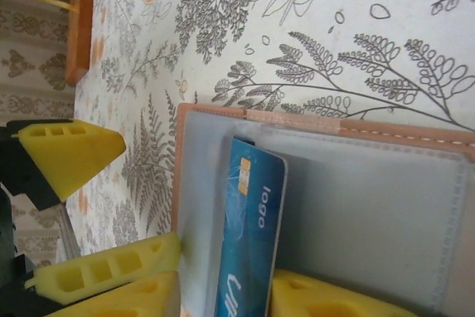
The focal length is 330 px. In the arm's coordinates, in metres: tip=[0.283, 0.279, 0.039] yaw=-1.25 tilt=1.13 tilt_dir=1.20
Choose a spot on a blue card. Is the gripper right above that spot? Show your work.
Blue card: pixel (249, 238)
Where the gripper would land: (240, 284)
Error right in the image ≈ 0.005 m
Error up in the image ≈ 0.013 m
Image right, in the arm's axes = (cos(yaw), sin(yaw)) = (cos(-1.25), sin(-1.25)) = (0.315, -0.949)
Image up, in the arm's axes = (-sin(yaw), cos(yaw)) = (0.949, 0.315)
Move = error right · image right + error up · image up = 0.005 · (0.315, -0.949) + 0.013 · (0.949, 0.315) = (0.014, -0.001) m
Target = tip + move = (0.283, 0.279) + (0.014, -0.001) = (0.297, 0.278) m
Distance to move = √(0.014² + (-0.001)²) = 0.014 m
Lined up (within 0.02 m)? 0.014 < 0.02, so yes
